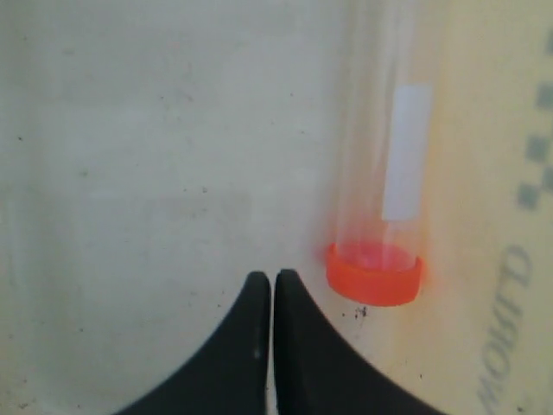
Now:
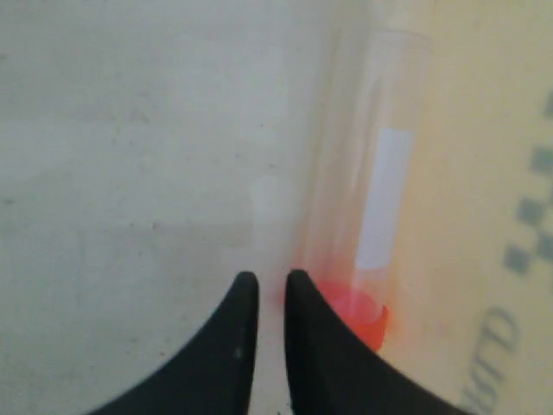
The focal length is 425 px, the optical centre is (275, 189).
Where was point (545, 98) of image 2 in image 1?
[544, 38]
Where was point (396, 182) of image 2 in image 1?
[420, 139]
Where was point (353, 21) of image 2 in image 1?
out of view
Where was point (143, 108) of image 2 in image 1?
[187, 89]
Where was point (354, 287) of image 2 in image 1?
[386, 243]
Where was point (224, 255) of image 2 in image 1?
[266, 216]
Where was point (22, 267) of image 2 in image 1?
[101, 228]
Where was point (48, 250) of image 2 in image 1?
[121, 213]
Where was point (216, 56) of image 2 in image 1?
[246, 37]
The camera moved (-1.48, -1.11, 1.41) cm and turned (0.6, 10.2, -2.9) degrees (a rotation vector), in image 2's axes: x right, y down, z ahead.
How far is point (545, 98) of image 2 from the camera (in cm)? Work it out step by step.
In image 1: (544, 38)
Lens distortion: small
Without the rotation = (544, 38) rotated by (-0.6, -10.2, 2.9) degrees = (453, 67)
Parallax in x = 453 − 545 = -92 px
Pixels from centre = 453 − 275 = 178 px
Depth = (focal length × move right − pixels from centre × move ahead) / parallax = (425 × (-1.48) − 178 × 1.41) / (-92) = (-629 − 250.98) / (-92) = -879.98 / (-92) = 9.6 cm
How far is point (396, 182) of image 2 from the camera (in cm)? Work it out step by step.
In image 1: (420, 139)
Lens distortion: small
Without the rotation = (420, 139) rotated by (-0.6, -10.2, 2.9) degrees = (342, 151)
Parallax in x = 342 − 396 = -54 px
Pixels from centre = 342 − 275 = 67 px
Depth = (focal length × move right − pixels from centre × move ahead) / parallax = (425 × (-1.48) − 67 × 1.41) / (-54) = (-629 − 94.47) / (-54) = -723.47 / (-54) = 13.4 cm
